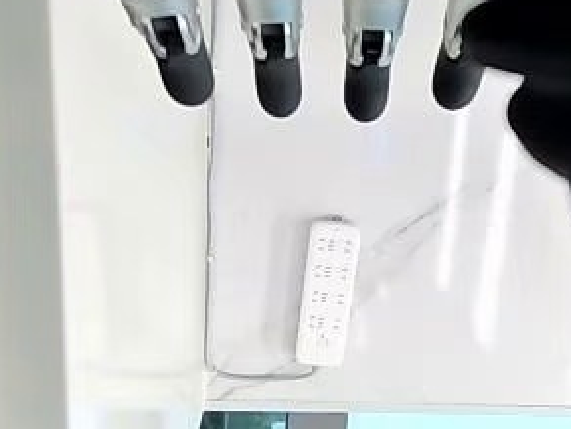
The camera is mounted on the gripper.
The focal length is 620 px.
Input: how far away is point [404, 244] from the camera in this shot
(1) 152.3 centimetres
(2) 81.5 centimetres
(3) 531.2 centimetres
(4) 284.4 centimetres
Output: 2
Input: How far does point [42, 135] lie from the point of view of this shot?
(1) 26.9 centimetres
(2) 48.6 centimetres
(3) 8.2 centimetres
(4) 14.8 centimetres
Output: 1
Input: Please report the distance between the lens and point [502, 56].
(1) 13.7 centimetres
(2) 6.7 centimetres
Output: 2
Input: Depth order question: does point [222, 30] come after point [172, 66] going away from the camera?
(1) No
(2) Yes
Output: 2
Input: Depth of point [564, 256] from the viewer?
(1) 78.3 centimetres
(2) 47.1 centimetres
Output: 1
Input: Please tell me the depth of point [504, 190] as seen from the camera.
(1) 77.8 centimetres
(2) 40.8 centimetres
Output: 1
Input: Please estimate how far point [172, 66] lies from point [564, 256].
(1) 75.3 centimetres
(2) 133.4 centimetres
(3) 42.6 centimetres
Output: 1
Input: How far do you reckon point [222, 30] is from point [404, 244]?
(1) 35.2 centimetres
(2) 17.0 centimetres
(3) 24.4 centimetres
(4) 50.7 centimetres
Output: 1
